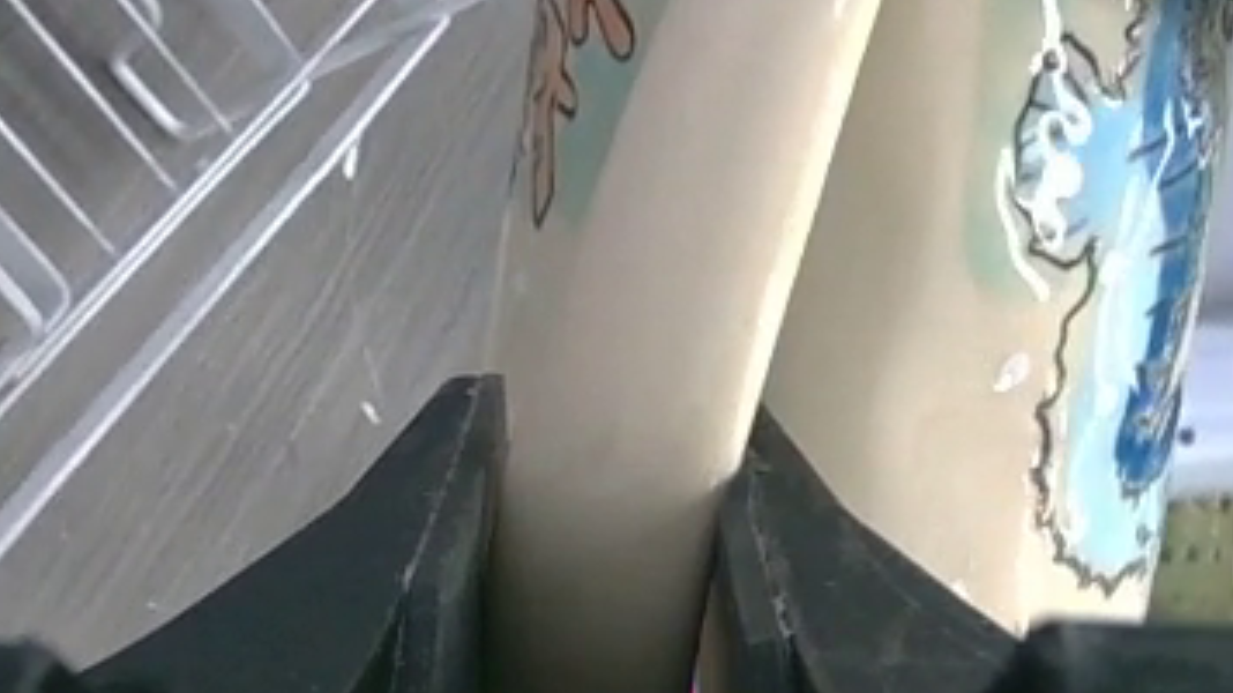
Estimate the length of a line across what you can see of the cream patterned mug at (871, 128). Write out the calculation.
Actual size: about 7.6 cm
Edge pixels: (530, 73), (1210, 183)
Apparent size = sqrt((1210 - 530)^2 + (183 - 73)^2) = 689 px
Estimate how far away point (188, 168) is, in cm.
44.8
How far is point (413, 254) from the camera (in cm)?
51.0
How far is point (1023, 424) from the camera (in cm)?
15.9
